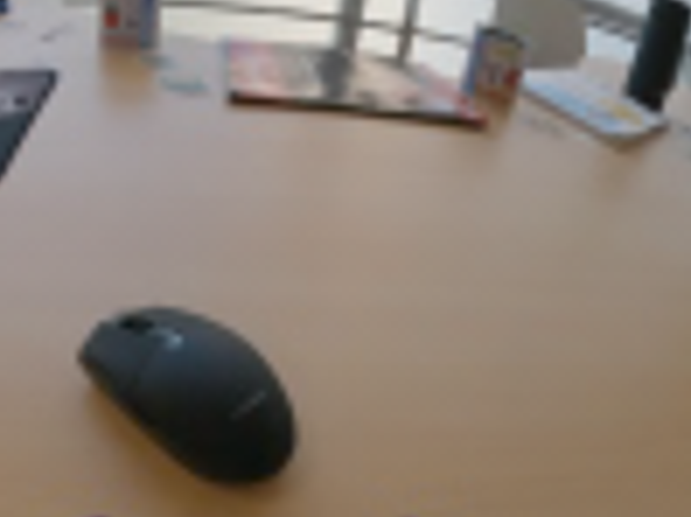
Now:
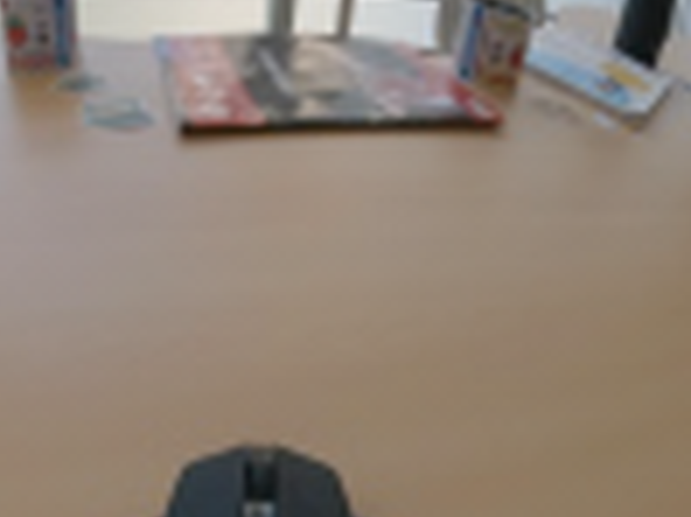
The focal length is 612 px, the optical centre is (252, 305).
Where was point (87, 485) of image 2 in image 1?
[126, 277]
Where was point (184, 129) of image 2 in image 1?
[232, 98]
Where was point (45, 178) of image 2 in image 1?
[124, 116]
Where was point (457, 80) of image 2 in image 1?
[460, 94]
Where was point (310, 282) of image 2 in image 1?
[306, 196]
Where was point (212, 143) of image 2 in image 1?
[252, 110]
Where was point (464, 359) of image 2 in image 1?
[410, 254]
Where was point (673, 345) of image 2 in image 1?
[596, 283]
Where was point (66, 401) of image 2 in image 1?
[120, 234]
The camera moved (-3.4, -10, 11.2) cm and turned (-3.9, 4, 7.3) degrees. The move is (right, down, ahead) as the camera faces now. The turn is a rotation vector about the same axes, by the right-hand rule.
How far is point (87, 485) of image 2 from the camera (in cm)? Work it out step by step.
Same point in image 1: (126, 277)
Lens distortion: too large to triangulate
Depth by eye ≈ 23.0 cm
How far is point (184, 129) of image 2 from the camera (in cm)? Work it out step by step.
Same point in image 1: (232, 98)
Lens distortion: too large to triangulate
Depth by eye ≈ 43.8 cm
